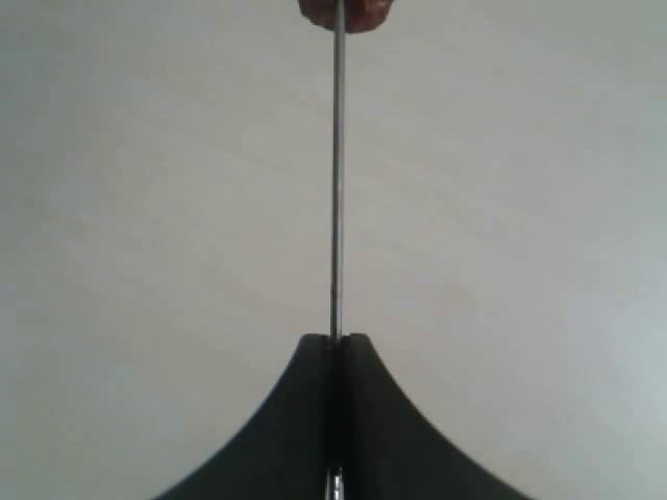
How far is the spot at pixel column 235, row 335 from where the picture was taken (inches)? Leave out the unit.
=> 9.2
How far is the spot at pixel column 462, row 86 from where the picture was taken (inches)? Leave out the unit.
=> 8.5
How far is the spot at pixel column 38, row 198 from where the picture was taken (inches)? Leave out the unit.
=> 8.7
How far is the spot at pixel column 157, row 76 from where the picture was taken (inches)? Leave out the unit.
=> 8.4
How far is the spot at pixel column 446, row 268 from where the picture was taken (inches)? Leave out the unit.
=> 9.0
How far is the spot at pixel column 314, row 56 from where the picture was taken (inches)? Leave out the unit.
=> 8.4
